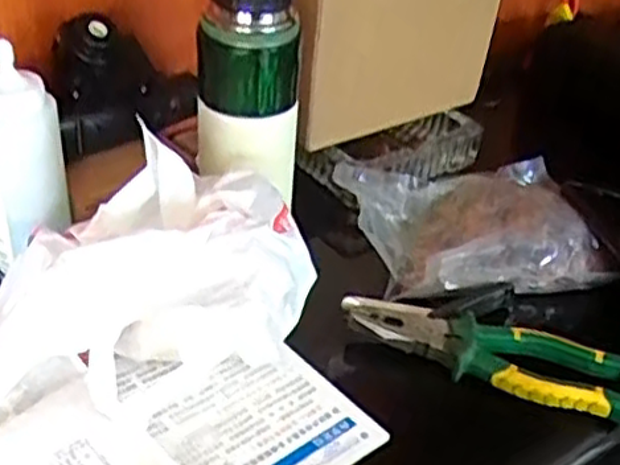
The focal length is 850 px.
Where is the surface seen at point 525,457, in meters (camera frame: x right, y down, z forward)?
(0.145, 0.151, 0.557)

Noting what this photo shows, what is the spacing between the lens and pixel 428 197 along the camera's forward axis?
0.66 m

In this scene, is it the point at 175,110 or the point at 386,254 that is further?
the point at 175,110

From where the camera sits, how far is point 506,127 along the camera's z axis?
2.924 feet

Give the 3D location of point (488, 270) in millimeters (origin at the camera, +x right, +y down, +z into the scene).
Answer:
(122, 26, 575)

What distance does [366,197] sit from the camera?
623 millimetres

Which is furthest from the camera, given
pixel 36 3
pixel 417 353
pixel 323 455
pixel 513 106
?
pixel 513 106

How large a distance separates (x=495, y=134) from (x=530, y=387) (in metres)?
0.43

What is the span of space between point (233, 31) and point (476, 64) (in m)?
0.30

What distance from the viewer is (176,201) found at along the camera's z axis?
48.0cm

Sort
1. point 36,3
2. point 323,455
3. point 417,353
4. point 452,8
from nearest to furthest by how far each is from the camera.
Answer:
point 323,455, point 417,353, point 36,3, point 452,8

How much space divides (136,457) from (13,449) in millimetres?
68

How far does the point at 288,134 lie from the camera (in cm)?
57.2

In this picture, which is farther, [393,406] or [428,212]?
[428,212]

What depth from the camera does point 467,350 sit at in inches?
20.88

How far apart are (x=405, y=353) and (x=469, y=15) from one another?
1.021ft

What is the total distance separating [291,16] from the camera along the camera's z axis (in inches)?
21.24

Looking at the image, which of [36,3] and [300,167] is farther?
[300,167]

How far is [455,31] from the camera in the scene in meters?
0.73

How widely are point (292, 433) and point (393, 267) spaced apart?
0.491 feet

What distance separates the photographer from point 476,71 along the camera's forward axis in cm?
75.9

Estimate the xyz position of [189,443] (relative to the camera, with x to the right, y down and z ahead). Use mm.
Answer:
(-69, 120, 479)

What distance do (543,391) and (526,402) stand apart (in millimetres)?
14
